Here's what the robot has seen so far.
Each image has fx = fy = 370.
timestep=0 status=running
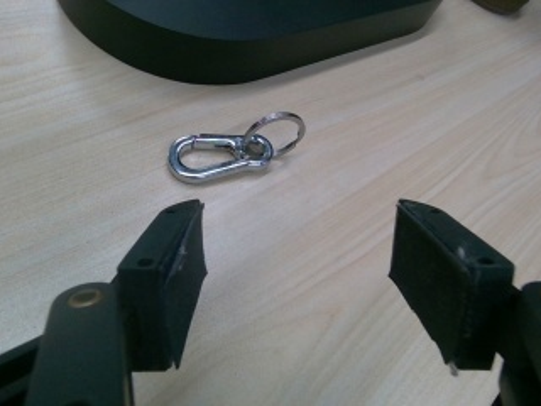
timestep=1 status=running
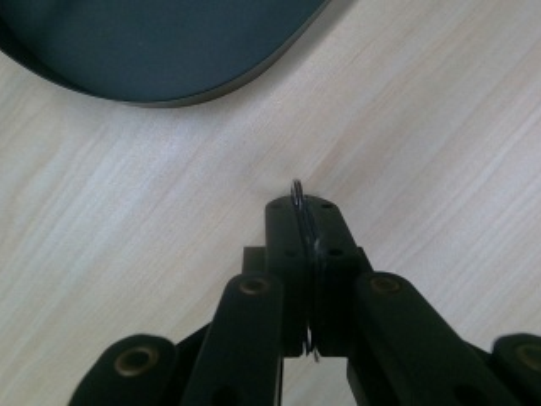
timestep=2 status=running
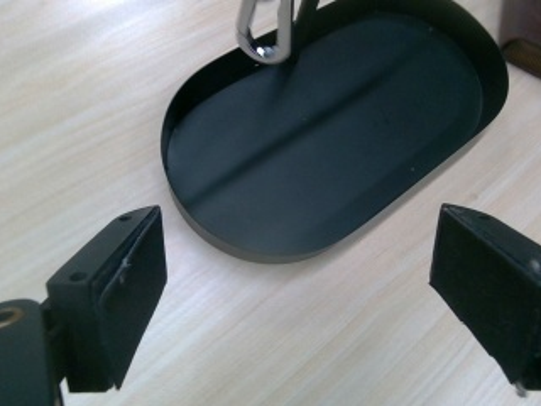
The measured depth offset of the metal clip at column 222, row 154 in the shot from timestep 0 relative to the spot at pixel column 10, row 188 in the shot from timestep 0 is 0.037 metres.
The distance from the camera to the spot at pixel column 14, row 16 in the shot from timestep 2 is 0.282 metres.
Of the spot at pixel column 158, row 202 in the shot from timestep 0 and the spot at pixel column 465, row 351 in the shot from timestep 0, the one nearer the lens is the spot at pixel column 465, row 351 in the shot from timestep 0.
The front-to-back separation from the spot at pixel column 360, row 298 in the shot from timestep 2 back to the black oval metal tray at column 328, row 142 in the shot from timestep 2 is 0.037 metres.
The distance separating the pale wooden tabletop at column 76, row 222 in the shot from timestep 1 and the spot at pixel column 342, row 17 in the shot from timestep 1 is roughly 0.150 metres.
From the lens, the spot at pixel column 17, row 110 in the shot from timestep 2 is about 0.255 metres away.
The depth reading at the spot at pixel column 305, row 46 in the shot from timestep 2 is 0.310 metres.
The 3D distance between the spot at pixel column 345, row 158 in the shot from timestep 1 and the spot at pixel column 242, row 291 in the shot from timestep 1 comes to 0.114 metres.
